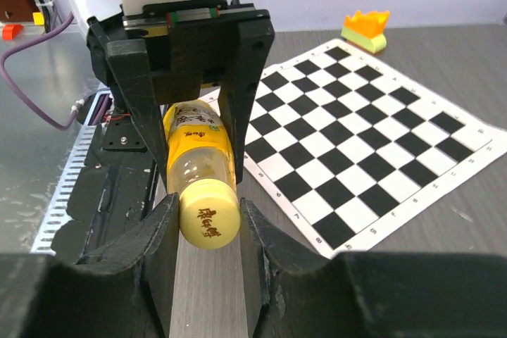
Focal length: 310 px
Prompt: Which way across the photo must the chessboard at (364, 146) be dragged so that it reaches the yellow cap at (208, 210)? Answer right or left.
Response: Left.

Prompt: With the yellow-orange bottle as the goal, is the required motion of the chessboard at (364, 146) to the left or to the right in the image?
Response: Left.

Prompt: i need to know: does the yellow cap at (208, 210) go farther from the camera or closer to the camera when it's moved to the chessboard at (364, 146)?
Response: Farther.

